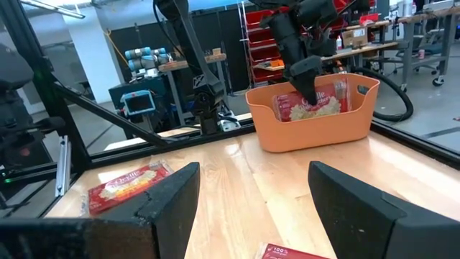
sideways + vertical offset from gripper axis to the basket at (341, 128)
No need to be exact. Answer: 0.21 metres right; 0.11 metres down
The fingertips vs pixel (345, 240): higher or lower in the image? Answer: Higher
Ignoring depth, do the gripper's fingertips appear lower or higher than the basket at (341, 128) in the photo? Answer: Lower
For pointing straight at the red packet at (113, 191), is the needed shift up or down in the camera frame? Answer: Down
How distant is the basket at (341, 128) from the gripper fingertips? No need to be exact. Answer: 0.42 metres
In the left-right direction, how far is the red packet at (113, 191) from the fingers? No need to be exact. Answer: 0.24 metres left
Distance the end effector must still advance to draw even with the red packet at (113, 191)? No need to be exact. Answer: 0.28 metres
